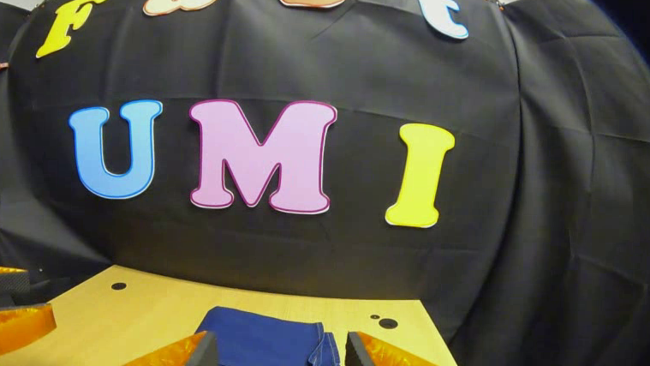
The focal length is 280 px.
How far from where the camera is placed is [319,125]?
0.664m

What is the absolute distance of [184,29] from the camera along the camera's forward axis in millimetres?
569

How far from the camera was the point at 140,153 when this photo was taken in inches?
24.91

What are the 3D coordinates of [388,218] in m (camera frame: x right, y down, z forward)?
(0.175, 0.104, 0.729)

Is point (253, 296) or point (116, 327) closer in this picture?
point (116, 327)

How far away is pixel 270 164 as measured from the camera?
2.222 ft

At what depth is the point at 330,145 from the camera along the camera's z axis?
2.229 feet

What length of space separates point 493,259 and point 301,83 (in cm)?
85.6

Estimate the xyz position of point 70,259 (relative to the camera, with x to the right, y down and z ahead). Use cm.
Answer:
(-91.6, 28.8, 63.6)

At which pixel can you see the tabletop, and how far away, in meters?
(140, 311), 0.552 meters

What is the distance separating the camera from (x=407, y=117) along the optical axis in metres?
0.674

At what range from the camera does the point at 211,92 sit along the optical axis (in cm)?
62.3

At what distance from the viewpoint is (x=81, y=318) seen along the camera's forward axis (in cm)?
42.8

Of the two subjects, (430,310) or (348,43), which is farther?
(430,310)

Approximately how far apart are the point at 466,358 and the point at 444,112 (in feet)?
3.048

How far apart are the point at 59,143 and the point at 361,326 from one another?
3.793 ft

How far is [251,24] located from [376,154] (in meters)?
0.508

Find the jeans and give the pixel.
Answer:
(271,351)

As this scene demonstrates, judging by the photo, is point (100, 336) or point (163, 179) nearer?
point (100, 336)
